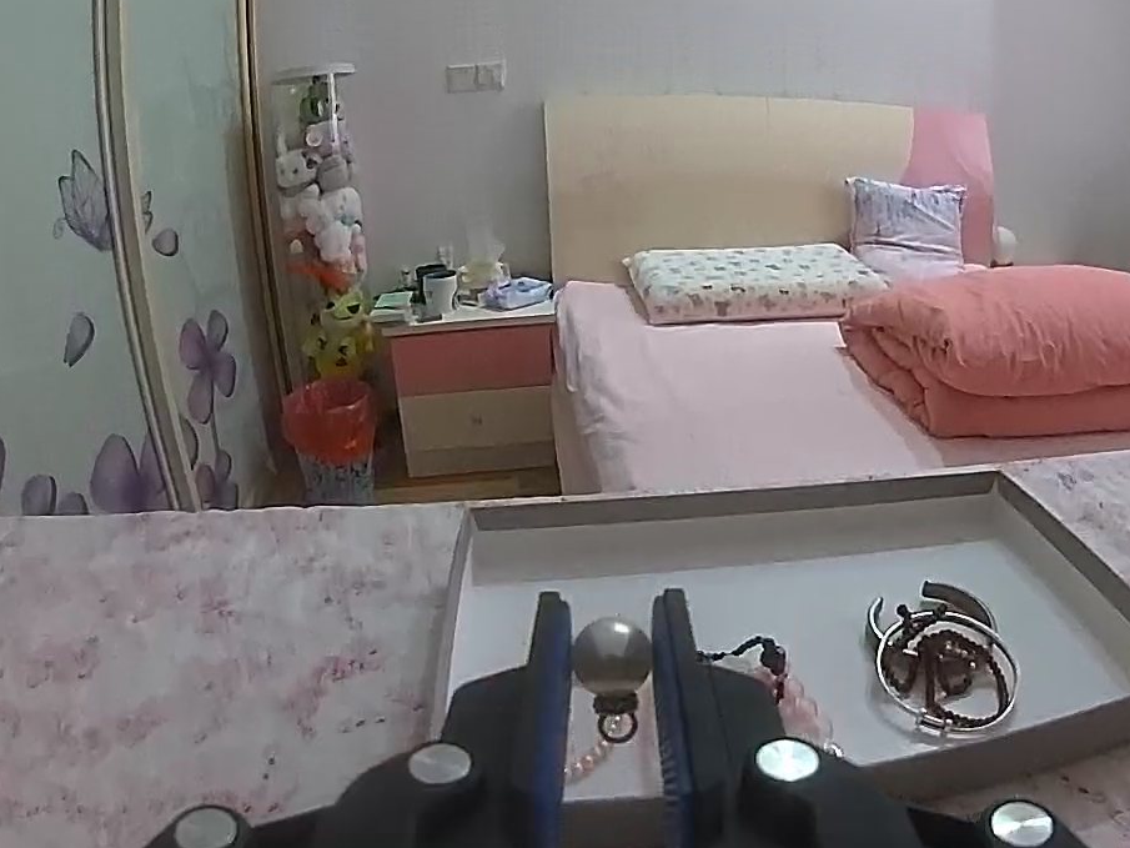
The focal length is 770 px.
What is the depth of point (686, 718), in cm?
8.4
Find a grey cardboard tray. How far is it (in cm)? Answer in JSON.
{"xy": [791, 563], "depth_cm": 41.3}
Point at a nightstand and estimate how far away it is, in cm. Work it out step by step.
Location: (472, 377)
Opposite edges: (465, 308), (480, 471)
Size in the image = √((480 - 465)² + (471 - 308)²) = 164 px
Physical size ≈ 46.3 cm
Distance = focal length × physical size / size in the image = 770 × 46.3 / 164 = 217.4 cm
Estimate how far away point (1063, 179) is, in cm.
239.9
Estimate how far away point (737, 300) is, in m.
1.895
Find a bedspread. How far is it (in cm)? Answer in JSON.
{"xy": [6, 721], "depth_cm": 27.4}
